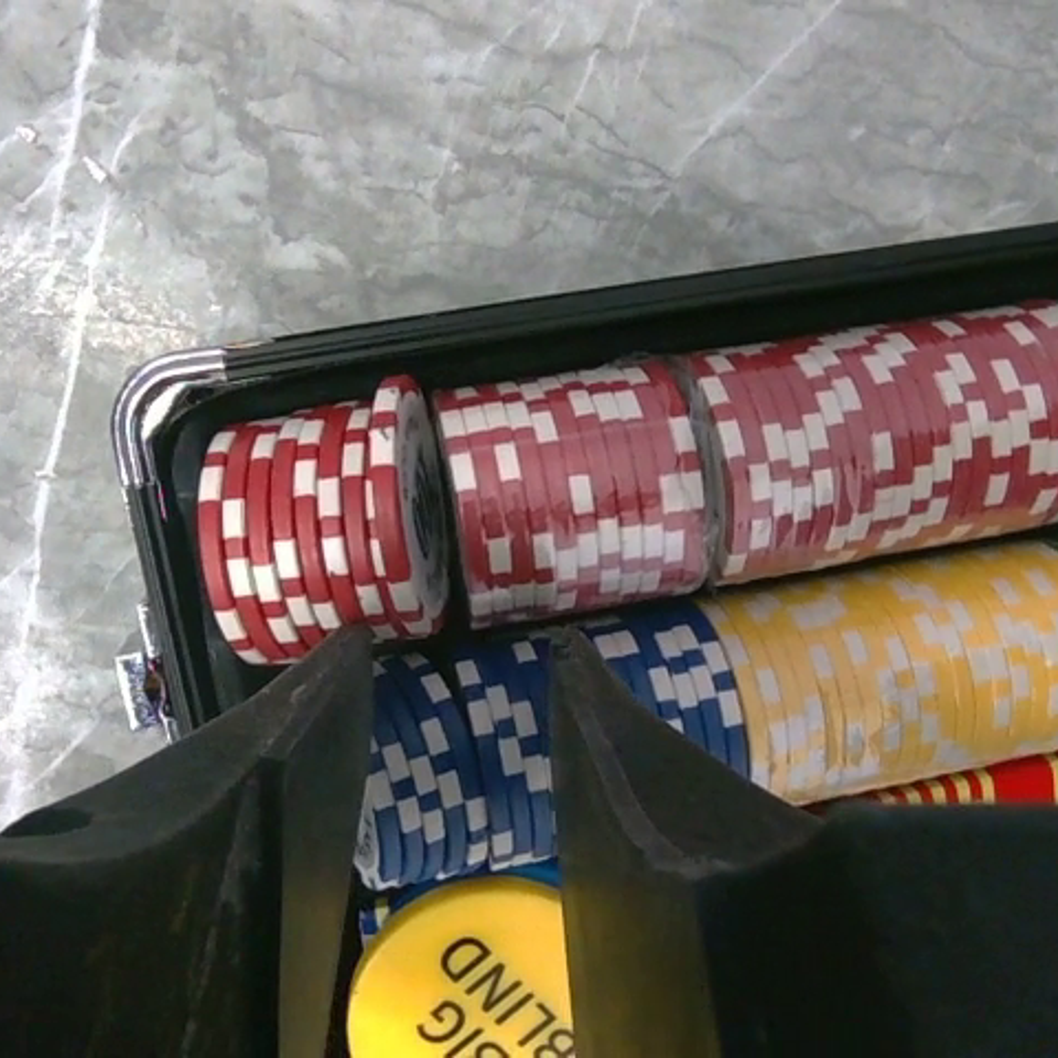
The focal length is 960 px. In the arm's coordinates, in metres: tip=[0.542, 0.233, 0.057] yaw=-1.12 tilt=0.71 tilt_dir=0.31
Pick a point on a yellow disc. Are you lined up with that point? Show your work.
Yellow disc: at (457, 986)
Where the gripper would land, going straight down: (449, 622)
Gap right in the image ≈ 0.000 m
Gap up in the image ≈ -0.064 m
Image right, in the arm's axes = (cos(yaw), sin(yaw)) = (cos(-1.12), sin(-1.12)) = (0.436, -0.900)
Image up, in the arm's axes = (-sin(yaw), cos(yaw)) = (0.900, 0.436)
Move = gap right × image right + gap up × image up = 0.000 × (0.436, -0.900) + (-0.064) × (0.900, 0.436) = (-0.058, -0.028) m
Target = tip + move = (0.542, 0.233) + (-0.058, -0.028) = (0.484, 0.205) m
Length of the move = √((-0.058)² + (-0.028)²) = 0.064 m
Lined up (within 0.02 m)? 0.064 ≥ 0.02, so no
